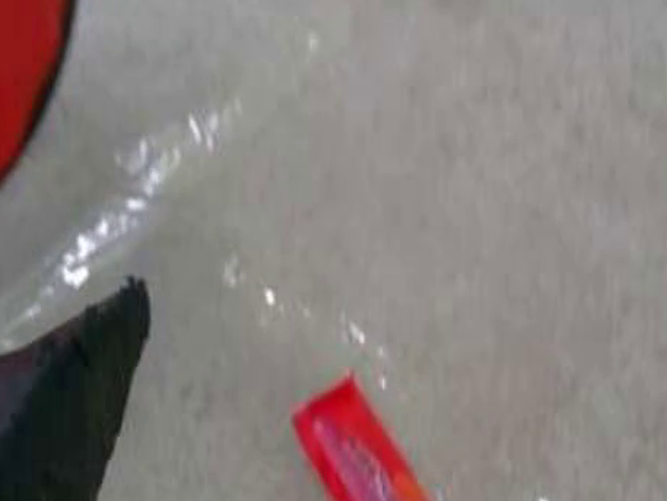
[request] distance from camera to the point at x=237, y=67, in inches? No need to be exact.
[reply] The point at x=237, y=67 sits about 20 inches away.
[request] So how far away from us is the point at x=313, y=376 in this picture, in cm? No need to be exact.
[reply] The point at x=313, y=376 sits about 38 centimeters away.
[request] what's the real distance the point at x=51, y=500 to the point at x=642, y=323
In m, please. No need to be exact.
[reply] Somewhere around 0.34 meters.
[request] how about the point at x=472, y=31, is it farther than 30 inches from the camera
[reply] no
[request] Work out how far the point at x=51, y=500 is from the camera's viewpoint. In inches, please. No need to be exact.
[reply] It's about 4 inches away.
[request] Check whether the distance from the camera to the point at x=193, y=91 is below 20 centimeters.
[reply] no
